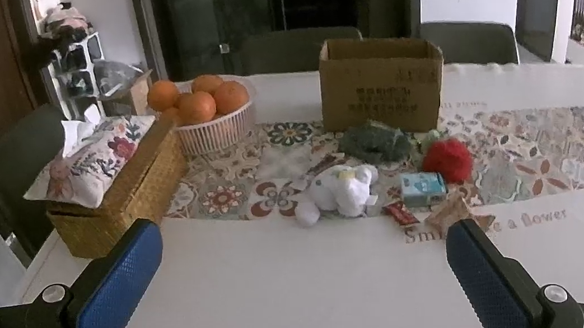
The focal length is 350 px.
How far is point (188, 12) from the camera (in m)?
1.879
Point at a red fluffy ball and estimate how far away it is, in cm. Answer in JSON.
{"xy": [447, 158], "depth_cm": 51.1}
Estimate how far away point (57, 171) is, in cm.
39.8
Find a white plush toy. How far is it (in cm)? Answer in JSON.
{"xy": [342, 194], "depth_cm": 46.4}
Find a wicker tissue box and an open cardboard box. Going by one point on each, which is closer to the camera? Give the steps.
Wicker tissue box: pixel (124, 180), depth ≈ 45.7 cm
Open cardboard box: pixel (381, 84), depth ≈ 63.5 cm
Compare the depths: 45.7 < 63.5
Closer to the camera: wicker tissue box
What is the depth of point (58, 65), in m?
1.695
